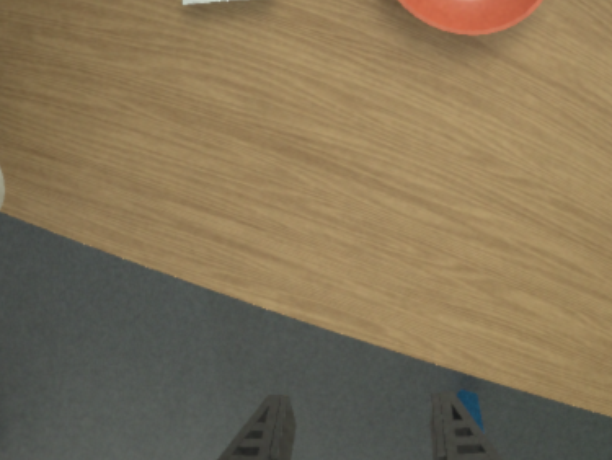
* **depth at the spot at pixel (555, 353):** 43.1 centimetres.
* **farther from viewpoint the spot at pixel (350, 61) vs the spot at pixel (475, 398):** The spot at pixel (475, 398).
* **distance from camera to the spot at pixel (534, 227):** 37.4 centimetres.
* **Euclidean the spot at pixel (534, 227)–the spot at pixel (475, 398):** 144.5 centimetres.
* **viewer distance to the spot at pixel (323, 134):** 36.7 centimetres.
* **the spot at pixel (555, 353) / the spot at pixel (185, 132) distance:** 40.8 centimetres.
